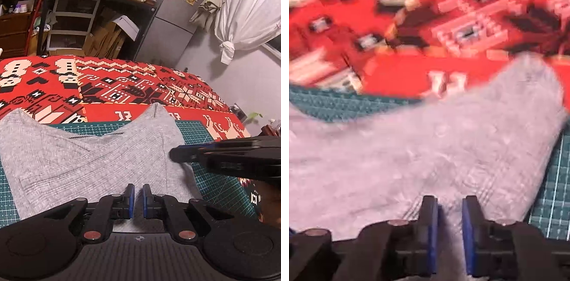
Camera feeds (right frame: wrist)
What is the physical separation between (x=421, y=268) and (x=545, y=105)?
0.442 feet

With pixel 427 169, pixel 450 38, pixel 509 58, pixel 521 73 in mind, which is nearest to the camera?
pixel 427 169

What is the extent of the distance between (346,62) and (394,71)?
4.6 cm

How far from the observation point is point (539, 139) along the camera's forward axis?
185mm

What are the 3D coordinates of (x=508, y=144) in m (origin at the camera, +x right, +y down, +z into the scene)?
(0.039, 0.002, 0.185)

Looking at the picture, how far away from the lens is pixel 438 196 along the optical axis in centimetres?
17.2

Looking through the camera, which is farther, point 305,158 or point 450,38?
point 450,38

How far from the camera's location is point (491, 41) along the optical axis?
0.883ft

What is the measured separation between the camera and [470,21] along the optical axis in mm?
289

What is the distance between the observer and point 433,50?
0.910ft

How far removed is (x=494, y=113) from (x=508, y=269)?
12.0 centimetres

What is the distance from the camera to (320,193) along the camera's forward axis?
19.7 centimetres

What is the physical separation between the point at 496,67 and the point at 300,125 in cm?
13.7

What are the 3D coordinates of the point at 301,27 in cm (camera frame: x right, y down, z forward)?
(-12.7, -10.9, 34.0)

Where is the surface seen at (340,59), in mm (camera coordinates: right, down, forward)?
(-73, -66, 296)

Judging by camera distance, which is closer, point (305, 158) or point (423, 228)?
point (423, 228)

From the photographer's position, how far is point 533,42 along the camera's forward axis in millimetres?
258

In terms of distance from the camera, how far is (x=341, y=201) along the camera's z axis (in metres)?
0.19

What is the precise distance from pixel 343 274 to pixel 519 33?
23.7 cm

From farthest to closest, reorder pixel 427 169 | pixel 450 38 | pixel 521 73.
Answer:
pixel 450 38, pixel 521 73, pixel 427 169

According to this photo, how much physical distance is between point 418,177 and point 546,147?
0.07m

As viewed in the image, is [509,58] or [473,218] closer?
[473,218]

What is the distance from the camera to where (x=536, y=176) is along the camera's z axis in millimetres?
176
